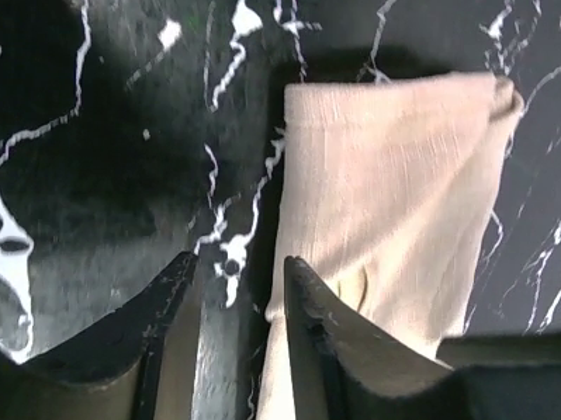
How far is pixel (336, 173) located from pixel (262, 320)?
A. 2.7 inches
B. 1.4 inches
A
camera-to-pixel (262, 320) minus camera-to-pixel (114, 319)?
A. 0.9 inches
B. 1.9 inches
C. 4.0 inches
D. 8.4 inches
C
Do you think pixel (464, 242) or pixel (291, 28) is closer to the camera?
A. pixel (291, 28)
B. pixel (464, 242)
A
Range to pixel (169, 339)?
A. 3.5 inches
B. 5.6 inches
A
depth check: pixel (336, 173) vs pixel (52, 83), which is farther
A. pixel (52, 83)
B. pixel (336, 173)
B
